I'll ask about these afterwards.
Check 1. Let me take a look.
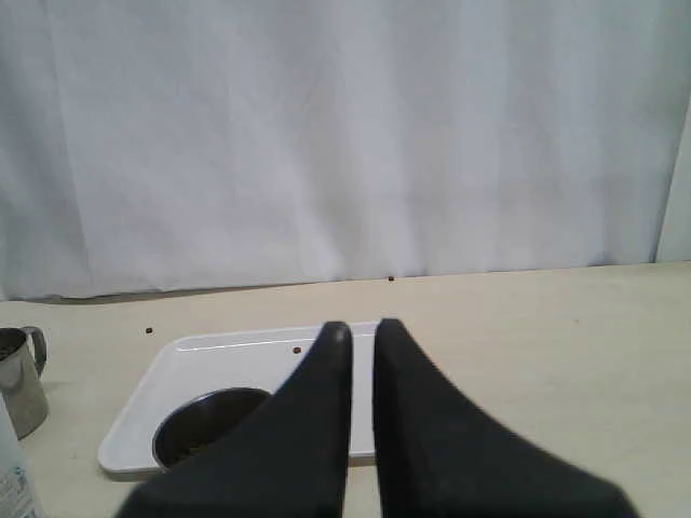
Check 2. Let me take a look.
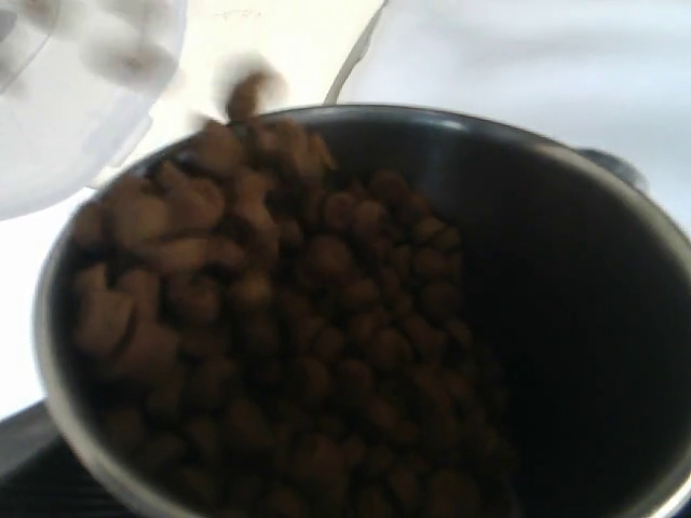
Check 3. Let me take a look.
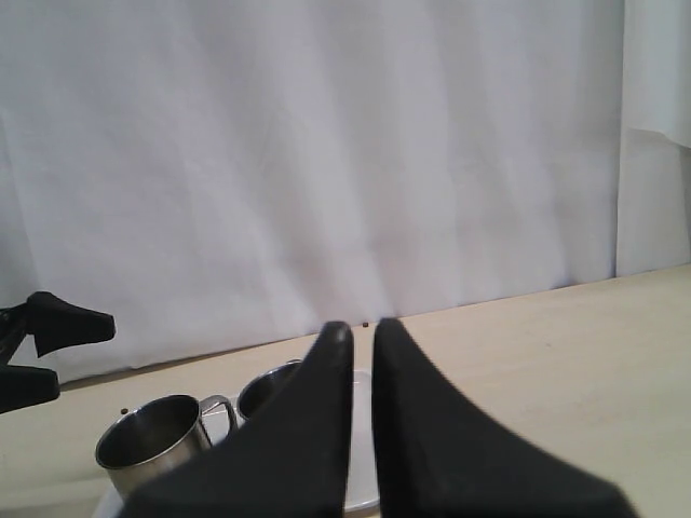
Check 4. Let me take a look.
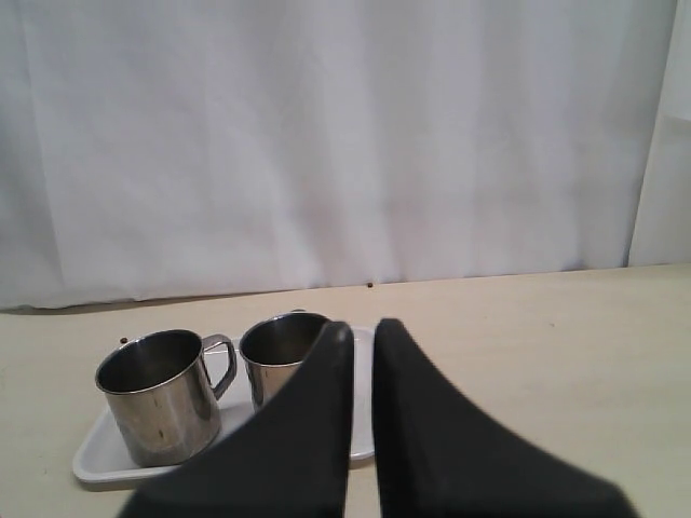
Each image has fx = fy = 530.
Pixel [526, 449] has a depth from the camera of 6.7 cm.
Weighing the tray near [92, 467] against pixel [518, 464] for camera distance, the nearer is pixel [518, 464].
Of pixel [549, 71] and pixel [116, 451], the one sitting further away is pixel [549, 71].
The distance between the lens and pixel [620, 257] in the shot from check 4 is 76.3 cm.
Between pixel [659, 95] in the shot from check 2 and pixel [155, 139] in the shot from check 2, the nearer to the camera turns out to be pixel [155, 139] in the shot from check 2.
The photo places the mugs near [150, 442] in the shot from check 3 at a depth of 47.8 cm.
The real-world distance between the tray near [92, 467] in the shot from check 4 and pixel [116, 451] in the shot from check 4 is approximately 2.3 cm.
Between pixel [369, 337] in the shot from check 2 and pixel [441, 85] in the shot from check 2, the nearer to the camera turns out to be pixel [369, 337] in the shot from check 2.
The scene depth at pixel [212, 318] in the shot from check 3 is 72.9 cm.
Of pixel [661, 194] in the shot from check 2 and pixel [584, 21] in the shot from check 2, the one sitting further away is pixel [584, 21] in the shot from check 2.
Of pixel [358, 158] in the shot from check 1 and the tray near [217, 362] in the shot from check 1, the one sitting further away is pixel [358, 158] in the shot from check 1.
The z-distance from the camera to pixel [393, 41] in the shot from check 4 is 63.5 cm.
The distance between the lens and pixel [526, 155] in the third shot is 70.7 cm.
